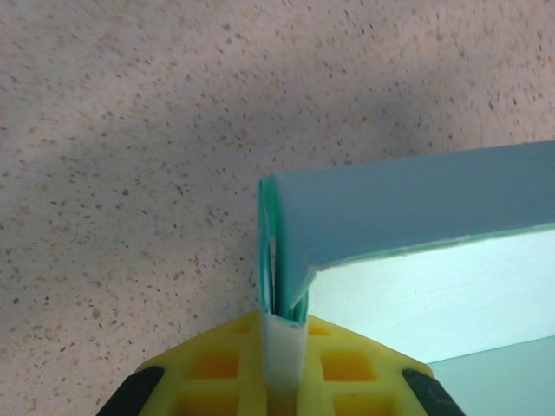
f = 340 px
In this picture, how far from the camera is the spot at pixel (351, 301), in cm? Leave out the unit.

11.7

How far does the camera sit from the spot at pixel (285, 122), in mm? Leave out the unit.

190

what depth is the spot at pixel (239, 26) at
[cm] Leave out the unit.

19.5

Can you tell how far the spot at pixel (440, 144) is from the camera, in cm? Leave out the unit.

19.7

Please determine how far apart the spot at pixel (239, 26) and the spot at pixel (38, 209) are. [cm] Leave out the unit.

14.9

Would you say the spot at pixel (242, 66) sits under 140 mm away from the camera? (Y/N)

N

